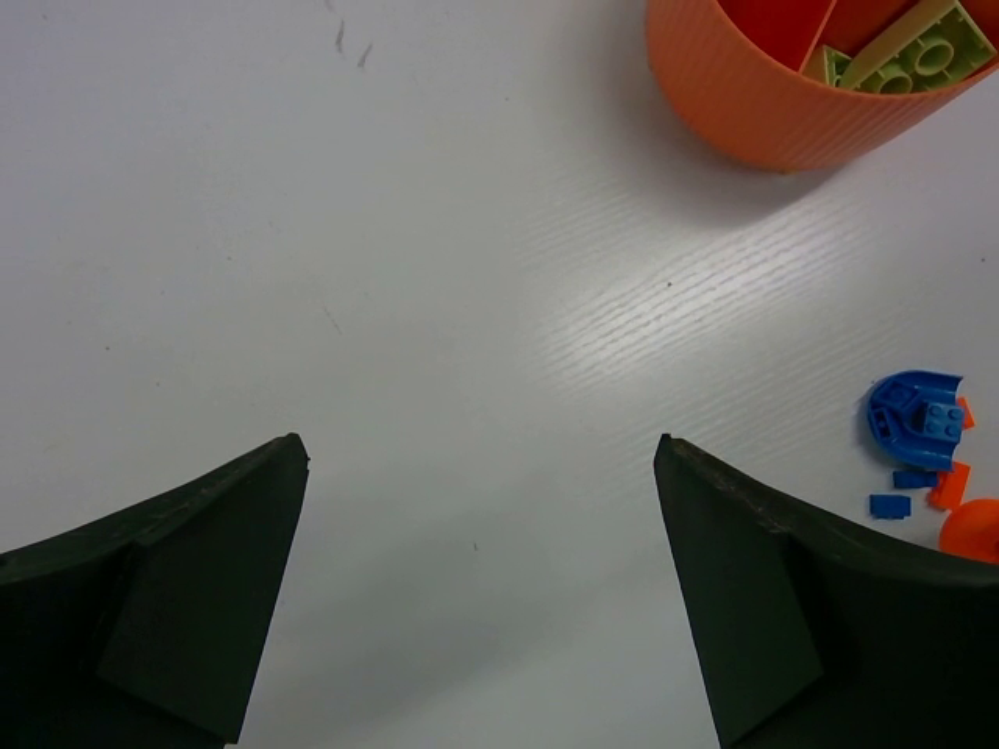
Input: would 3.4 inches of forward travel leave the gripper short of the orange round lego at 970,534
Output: no
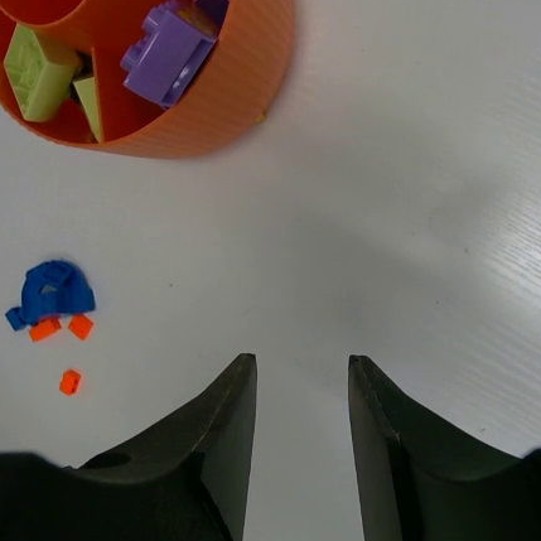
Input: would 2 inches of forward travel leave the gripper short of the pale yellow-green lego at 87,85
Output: yes
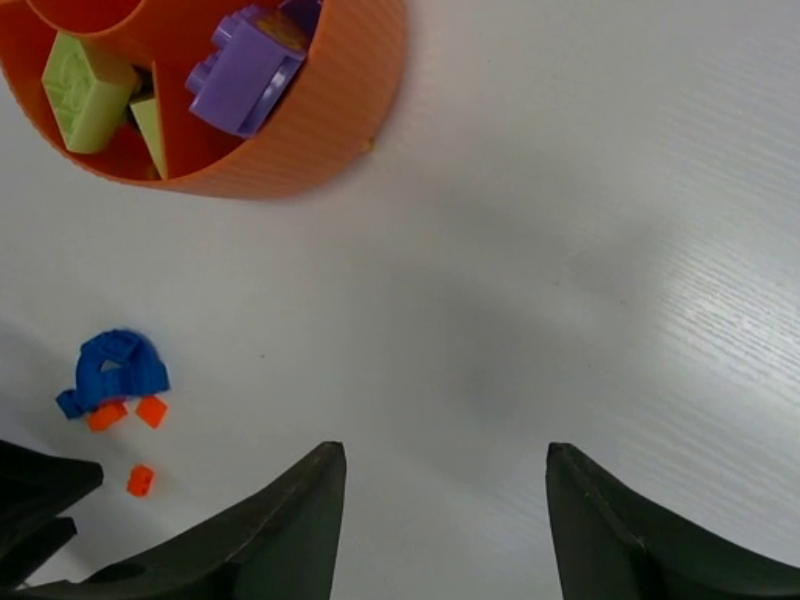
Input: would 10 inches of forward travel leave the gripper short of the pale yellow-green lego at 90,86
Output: no
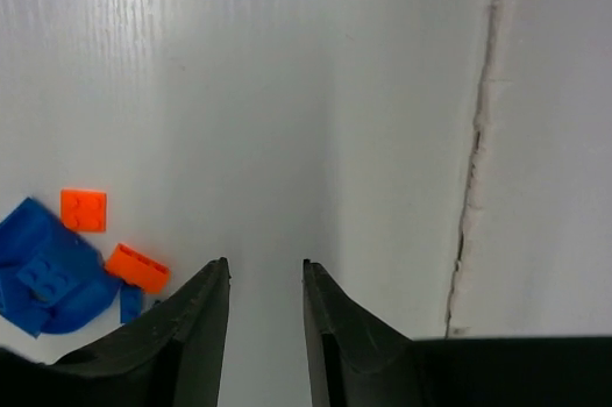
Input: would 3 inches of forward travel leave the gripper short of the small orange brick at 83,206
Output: no
